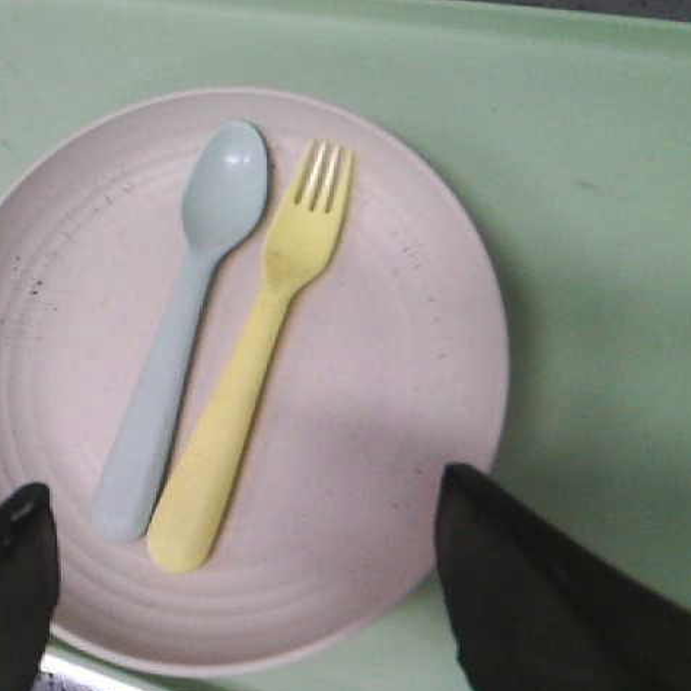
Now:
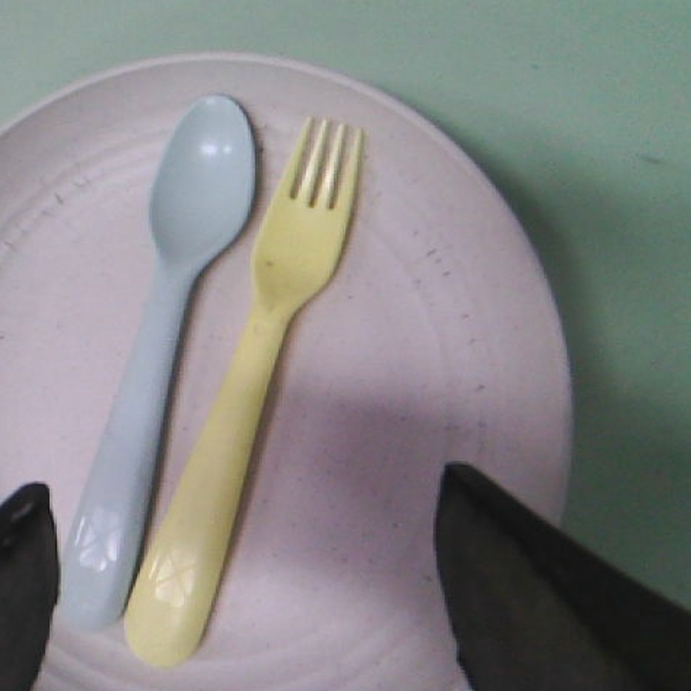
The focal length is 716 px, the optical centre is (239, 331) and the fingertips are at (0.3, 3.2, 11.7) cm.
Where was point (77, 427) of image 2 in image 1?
[114, 382]
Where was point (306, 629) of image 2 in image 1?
[295, 546]
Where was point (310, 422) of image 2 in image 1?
[304, 382]
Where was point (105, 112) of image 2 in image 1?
[150, 131]
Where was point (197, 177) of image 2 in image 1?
[220, 185]
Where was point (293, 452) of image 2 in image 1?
[290, 405]
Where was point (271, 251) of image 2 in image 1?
[278, 244]
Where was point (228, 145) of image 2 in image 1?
[246, 160]
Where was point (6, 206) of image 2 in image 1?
[65, 203]
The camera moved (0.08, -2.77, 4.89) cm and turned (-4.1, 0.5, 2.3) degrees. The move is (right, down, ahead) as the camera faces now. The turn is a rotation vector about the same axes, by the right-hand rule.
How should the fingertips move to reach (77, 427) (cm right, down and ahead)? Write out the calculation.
Same point in image 1: (114, 382)
Lens distortion: small
Without the rotation = (114, 382) rotated by (4.1, -0.5, -2.3) degrees = (109, 336)
Shift in y = 336 - 427 = -91 px
Pixels from centre = 336 - 331 = 5 px
Depth = (focal length * move down - pixels from centre * move ahead) / shift = (716 * (-2.77) - 5 * 4.89) / (-91) = (-1983.32 - 24.45) / (-91) = -2007.77 / (-91) = 22.1 cm
Right of the camera = (x - centre x) * depth / focal length = (77 - 239) * 22.1 / 716 = -5.0 cm
Down from the camera = (y - centre y) * depth / focal length = (427 - 331) * 22.1 / 716 = 3.0 cm
Offset = (right, down, depth) - fingertips = (-5.0, 3.0, 22.1) - (0.3, 3.2, 11.7) = (-5.3, -0.2, 10.4) cm
Would closing now pinch that exact spot? no
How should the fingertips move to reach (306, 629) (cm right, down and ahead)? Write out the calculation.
Same point in image 1: (295, 546)
Lens distortion: small
Without the rotation = (295, 546) rotated by (4.1, -0.5, -2.3) degrees = (295, 489)
Shift in y = 489 - 629 = -140 px
Pixels from centre = 489 - 331 = 158 px
Depth = (focal length * move down - pixels from centre * move ahead) / shift = (716 * (-2.77) - 158 * 4.89) / (-140) = (-1983.32 - 772.62) / (-140) = -2755.94 / (-140) = 19.7 cm
Right of the camera = (x - centre x) * depth / focal length = (306 - 239) * 19.7 / 716 = 1.8 cm
Down from the camera = (y - centre y) * depth / focal length = (629 - 331) * 19.7 / 716 = 8.2 cm
Offset = (right, down, depth) - fingertips = (1.8, 8.2, 19.7) - (0.3, 3.2, 11.7) = (1.5, 5.0, 8.0) cm
Would closing now pinch that exact spot? no
